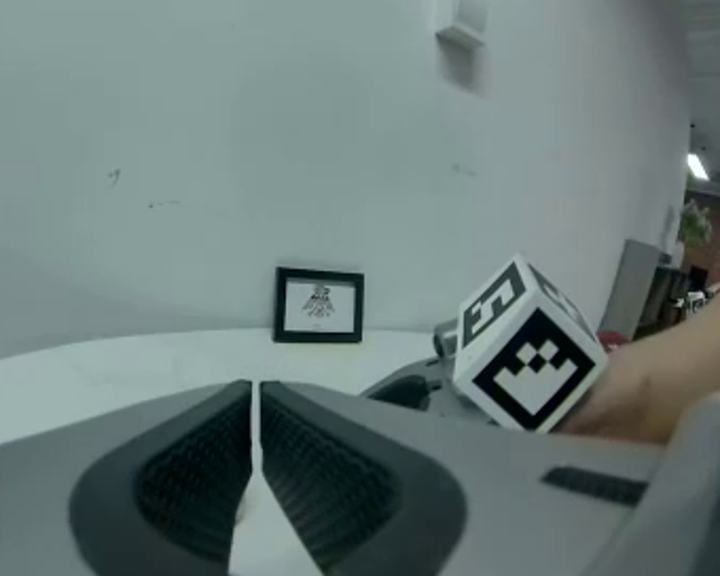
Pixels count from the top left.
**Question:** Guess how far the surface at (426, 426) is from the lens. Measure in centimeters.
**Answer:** 8.9 centimeters.

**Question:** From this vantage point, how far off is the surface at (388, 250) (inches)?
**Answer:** 22.6 inches.

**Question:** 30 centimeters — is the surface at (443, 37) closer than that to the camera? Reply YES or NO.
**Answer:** NO.

